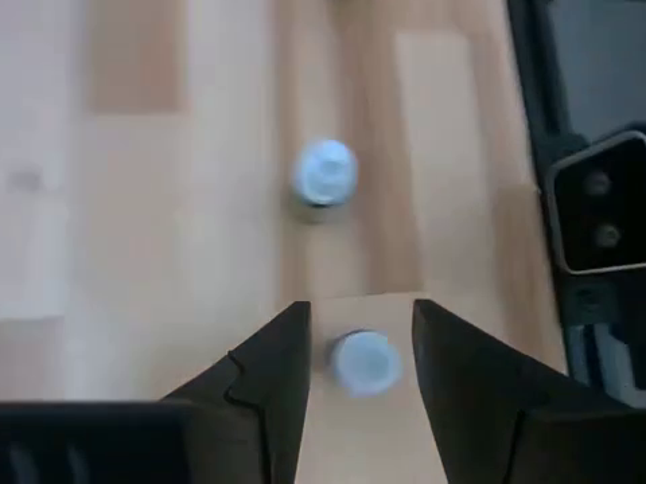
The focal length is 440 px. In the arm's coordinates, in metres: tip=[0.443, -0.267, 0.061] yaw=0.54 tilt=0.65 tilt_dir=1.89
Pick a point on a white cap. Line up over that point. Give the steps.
White cap: at (366, 358)
Going straight down, the gripper lands at: (351, 328)
Error right in the picture ≈ 0.004 m
Error up in the picture ≈ -0.008 m
Picture right, in the arm's axes = (cos(yaw), sin(yaw)) = (cos(0.54), sin(0.54)) = (0.858, 0.514)
Picture up, in the arm's axes = (-sin(yaw), cos(yaw)) = (-0.514, 0.858)
Move = error right * picture right + error up * picture up = 0.004 * (0.858, 0.514) + (-0.008) * (-0.514, 0.858) = (0.008, -0.005) m
New position = tip + move = (0.443, -0.267) + (0.008, -0.005) = (0.451, -0.272) m
Length of the move = sqrt(0.008^2 + (-0.005)^2) = 0.009 m
Lined up already (within 0.02 m)? 0.009 < 0.02, so yes
